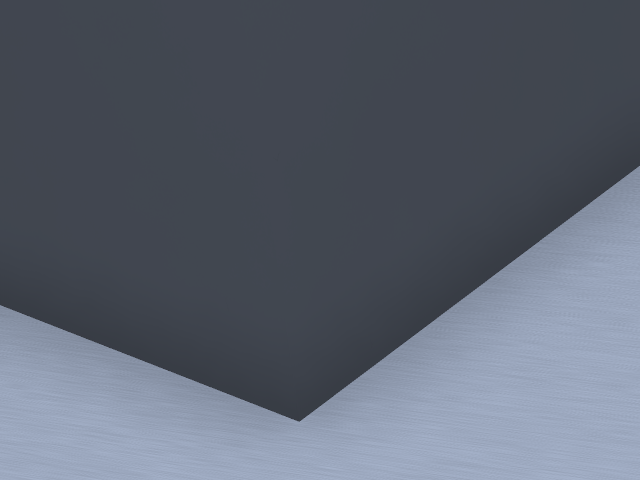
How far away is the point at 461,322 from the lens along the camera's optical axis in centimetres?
58.3

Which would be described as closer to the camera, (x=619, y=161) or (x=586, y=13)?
(x=586, y=13)

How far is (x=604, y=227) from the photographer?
634 mm

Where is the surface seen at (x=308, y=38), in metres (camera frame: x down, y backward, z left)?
(-0.061, -0.498, 0.003)

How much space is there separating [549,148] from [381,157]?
0.104 m

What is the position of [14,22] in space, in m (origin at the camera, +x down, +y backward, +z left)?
(-0.072, -0.547, 0.102)

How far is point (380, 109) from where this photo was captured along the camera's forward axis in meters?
0.534

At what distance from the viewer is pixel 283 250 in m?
0.512

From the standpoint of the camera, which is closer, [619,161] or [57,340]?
[57,340]

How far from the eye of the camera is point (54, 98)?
0.551 meters

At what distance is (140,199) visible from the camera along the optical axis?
21.40 inches

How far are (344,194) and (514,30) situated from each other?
101 millimetres

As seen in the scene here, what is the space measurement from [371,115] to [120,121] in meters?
0.081

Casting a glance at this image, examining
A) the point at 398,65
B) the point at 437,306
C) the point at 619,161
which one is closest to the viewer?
the point at 398,65

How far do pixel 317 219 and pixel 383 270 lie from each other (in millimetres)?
44

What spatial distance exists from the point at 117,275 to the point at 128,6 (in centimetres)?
10.8

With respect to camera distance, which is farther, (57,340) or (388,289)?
(57,340)

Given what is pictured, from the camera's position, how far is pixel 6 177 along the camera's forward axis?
1.938 feet

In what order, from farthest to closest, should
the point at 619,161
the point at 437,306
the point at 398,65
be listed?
the point at 619,161 → the point at 437,306 → the point at 398,65

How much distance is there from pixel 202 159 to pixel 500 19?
0.421ft

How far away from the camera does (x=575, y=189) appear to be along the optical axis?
2.105ft

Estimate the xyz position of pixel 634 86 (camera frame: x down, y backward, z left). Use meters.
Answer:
(-0.061, -0.659, -0.126)

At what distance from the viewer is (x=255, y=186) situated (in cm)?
50.2
